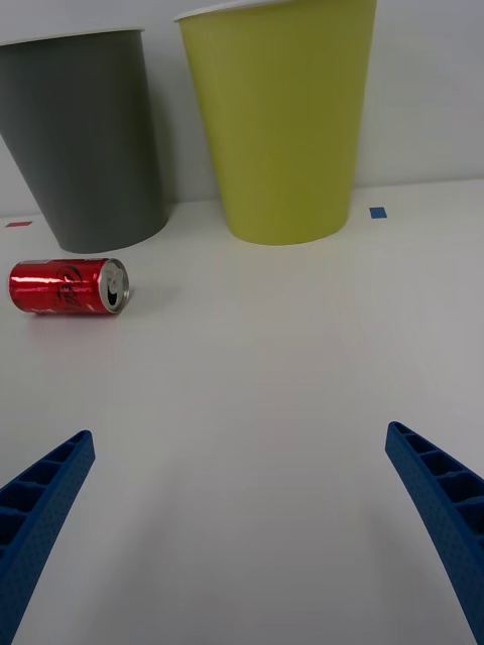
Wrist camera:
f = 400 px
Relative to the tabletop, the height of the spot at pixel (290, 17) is 8.4 in.
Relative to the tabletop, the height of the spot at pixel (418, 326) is 0.0 in.
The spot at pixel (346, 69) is 6.7 in above the tabletop.
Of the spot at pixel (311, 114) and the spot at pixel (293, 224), the spot at pixel (293, 224) is lower.
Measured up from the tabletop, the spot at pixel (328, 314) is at 0.0 in.
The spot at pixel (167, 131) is 4.2 in above the tabletop.
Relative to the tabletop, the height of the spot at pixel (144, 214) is 1.2 in.
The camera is 8.1 in above the tabletop.
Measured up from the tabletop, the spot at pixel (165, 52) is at 8.0 in.
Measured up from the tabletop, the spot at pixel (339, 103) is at 5.6 in.
